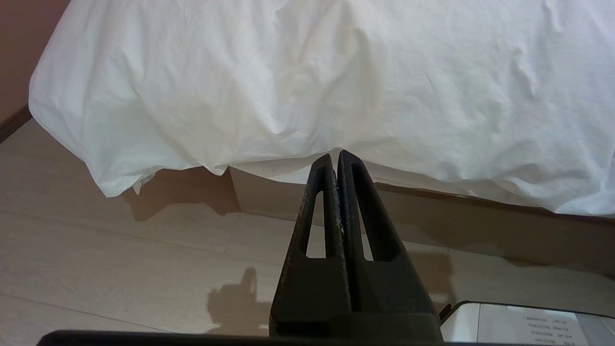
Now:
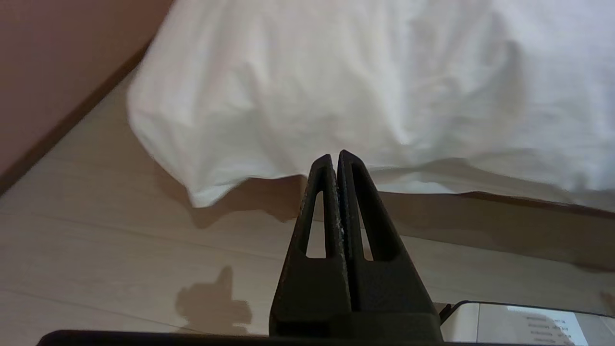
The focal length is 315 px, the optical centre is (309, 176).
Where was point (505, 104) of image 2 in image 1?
[363, 92]
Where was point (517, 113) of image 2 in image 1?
[375, 101]
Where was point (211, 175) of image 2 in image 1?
[115, 165]
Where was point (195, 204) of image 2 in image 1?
[104, 193]
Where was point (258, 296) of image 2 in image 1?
[186, 287]
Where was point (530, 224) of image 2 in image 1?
[452, 217]
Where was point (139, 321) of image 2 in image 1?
[65, 311]
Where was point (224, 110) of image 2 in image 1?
[108, 99]
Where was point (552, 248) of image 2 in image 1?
[480, 241]
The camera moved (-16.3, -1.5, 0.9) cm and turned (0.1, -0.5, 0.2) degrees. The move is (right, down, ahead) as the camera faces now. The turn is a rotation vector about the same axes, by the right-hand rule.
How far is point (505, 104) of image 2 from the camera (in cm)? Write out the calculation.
Same point in image 1: (363, 92)
Lens distortion: small
With the camera's turn undone = (363, 92) rotated by (-0.1, 0.5, -0.2) degrees = (366, 92)
Shift in x = 366 - 505 = -139 px
Pixels from centre = 366 - 309 = 57 px
Depth = (focal length * move right - pixels from centre * move ahead) / shift = (315 * (-16.3) - 57 * 0.9) / (-139) = (-5134.5 - 51.3) / (-139) = -5185.8 / (-139) = 37.3 cm
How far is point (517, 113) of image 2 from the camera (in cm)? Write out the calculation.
Same point in image 1: (375, 101)
Lens distortion: small
With the camera's turn undone = (375, 101) rotated by (-0.1, 0.5, -0.2) degrees = (378, 101)
Shift in x = 378 - 517 = -139 px
Pixels from centre = 378 - 309 = 69 px
Depth = (focal length * move right - pixels from centre * move ahead) / shift = (315 * (-16.3) - 69 * 0.9) / (-139) = (-5134.5 - 62.1) / (-139) = -5196.6 / (-139) = 37.4 cm
